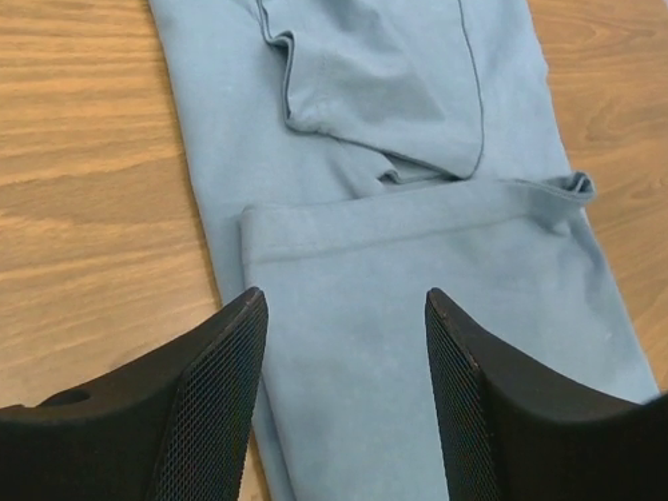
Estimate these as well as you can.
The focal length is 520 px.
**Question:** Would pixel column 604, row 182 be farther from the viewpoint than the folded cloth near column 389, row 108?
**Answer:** yep

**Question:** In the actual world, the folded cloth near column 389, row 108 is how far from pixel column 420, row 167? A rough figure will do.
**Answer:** 4 cm

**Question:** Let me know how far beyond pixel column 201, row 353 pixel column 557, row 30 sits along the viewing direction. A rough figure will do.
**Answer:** 35 cm

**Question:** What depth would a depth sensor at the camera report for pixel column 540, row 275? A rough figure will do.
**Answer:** 31 cm

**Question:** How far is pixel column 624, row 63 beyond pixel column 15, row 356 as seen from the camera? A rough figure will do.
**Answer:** 30 cm

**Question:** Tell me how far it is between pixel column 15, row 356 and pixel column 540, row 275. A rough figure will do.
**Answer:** 27 cm

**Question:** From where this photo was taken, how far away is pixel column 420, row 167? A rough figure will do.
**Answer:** 31 cm

